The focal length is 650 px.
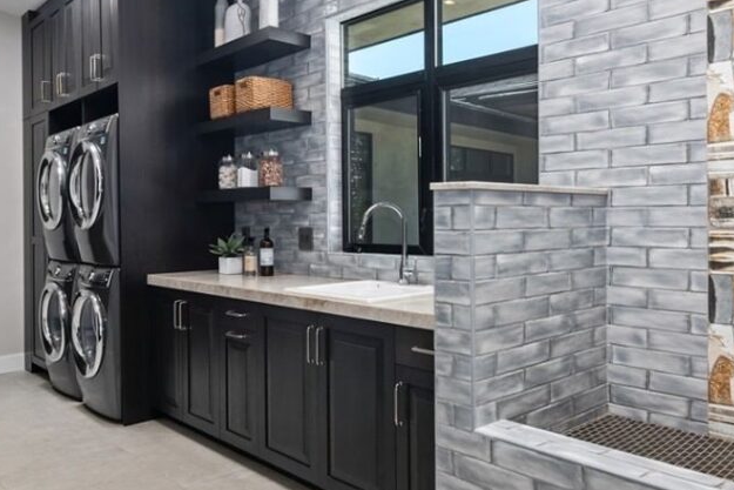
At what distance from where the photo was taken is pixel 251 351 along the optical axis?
3149mm

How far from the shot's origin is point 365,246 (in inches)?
137

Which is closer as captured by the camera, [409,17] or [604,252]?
[604,252]

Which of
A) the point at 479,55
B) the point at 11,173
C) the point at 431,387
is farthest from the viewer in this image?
the point at 11,173

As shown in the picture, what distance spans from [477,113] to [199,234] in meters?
2.14

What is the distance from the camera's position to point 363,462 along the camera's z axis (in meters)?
2.54

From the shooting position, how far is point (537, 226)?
202cm

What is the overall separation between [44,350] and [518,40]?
13.8ft

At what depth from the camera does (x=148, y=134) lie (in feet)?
13.1

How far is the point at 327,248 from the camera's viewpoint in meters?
3.63

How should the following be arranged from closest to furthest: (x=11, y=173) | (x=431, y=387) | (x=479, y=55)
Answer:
(x=431, y=387), (x=479, y=55), (x=11, y=173)

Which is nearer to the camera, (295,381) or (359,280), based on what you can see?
(295,381)

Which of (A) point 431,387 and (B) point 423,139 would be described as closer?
(A) point 431,387

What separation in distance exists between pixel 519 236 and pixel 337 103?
192cm

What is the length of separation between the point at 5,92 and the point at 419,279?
414 centimetres

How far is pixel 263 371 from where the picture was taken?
3066 millimetres

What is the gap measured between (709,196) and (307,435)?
1.86 m

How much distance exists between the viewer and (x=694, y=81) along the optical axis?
2029 millimetres

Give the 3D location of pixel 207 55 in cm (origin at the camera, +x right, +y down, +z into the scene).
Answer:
(-98, -117, 405)

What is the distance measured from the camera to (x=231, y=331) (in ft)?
10.8

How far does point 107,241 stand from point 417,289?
6.62 ft

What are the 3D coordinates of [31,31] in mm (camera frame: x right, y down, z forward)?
(-2628, -1690, 5262)

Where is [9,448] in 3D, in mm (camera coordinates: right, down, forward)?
(-1881, 1074, 3636)
